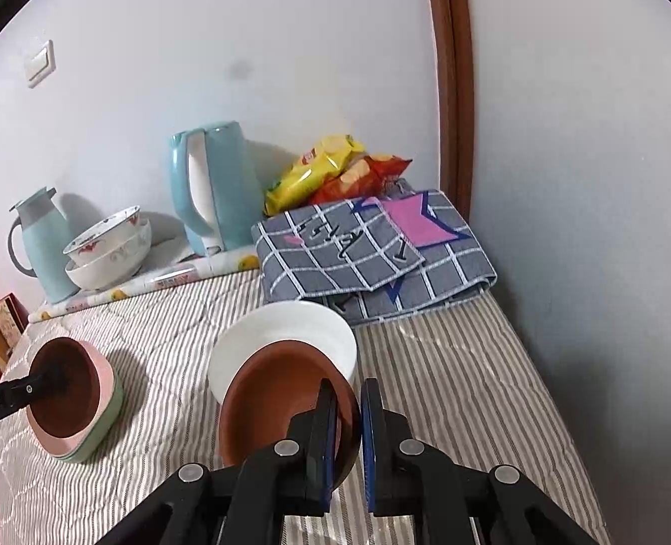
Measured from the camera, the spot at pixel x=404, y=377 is 26.4 centimetres away.
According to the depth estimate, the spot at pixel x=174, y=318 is 37.6 centimetres from the camera.
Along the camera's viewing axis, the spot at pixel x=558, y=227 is 32.8 centimetres out.
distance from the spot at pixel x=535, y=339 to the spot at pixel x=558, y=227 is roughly 19.1 centimetres
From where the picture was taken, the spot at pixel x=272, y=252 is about 34.9 centimetres away.
